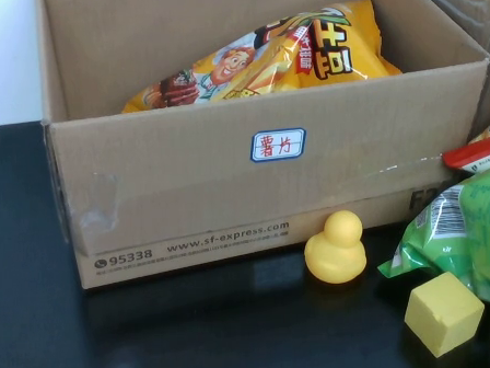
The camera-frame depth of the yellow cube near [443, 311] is 45.3 cm.
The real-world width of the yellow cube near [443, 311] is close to 4.9 cm.
